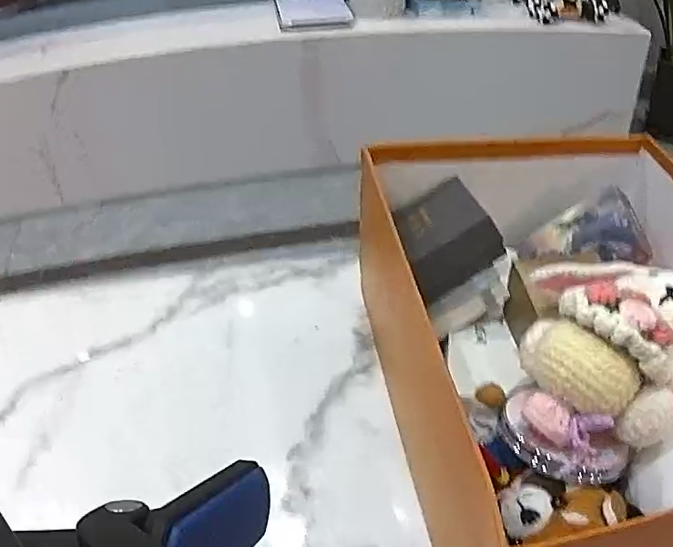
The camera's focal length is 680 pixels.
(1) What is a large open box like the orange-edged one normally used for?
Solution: It is used for storing or carrying things together.
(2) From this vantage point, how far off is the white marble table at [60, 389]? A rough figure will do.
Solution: ~439 millimeters.
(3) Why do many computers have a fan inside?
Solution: The fan moves air over the parts to keep them from overheating.
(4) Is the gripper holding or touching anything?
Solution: No, the part of the gripper in view isn't holding or touching anything.
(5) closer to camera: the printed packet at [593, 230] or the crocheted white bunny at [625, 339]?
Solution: The crocheted white bunny.
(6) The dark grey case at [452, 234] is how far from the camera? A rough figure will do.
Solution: ~410 millimeters.
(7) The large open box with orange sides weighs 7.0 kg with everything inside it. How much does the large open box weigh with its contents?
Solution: 7.0 kg
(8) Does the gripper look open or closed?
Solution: It looks open
